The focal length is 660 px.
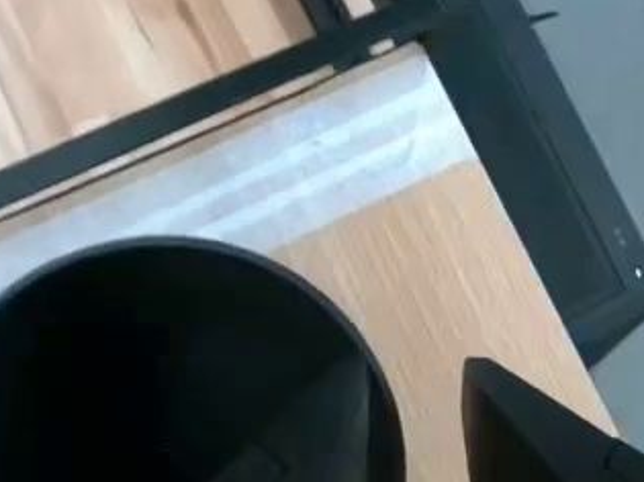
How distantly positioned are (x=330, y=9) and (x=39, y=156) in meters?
0.253

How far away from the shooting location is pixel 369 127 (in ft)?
0.833

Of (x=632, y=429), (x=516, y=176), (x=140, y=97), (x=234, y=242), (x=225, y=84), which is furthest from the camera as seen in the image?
(x=632, y=429)

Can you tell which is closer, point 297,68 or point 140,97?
point 297,68

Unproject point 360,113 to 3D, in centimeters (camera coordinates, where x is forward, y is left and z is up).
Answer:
(25.6, -1.6, 4.9)

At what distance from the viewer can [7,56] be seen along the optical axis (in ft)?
1.346

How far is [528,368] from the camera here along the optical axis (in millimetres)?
241

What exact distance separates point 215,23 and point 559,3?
1.260 metres

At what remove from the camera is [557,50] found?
144.3 centimetres

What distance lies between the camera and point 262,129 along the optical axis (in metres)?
0.254

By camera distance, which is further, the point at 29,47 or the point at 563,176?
the point at 563,176

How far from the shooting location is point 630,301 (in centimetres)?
80.2

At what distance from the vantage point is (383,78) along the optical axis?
0.850 feet

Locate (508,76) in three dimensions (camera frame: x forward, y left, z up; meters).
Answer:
(0.855, -0.243, 0.213)

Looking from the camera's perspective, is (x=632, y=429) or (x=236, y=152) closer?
(x=236, y=152)

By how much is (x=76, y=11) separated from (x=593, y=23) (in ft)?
4.378

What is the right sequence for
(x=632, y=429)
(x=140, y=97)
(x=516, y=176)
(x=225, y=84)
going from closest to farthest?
(x=225, y=84)
(x=140, y=97)
(x=516, y=176)
(x=632, y=429)

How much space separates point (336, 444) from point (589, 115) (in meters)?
1.498

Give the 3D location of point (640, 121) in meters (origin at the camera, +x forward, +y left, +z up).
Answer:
(1.426, -0.705, 0.263)

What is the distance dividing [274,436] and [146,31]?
391 mm

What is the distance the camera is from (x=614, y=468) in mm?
66

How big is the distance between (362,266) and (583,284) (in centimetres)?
63.9

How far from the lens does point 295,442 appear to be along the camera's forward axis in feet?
0.242
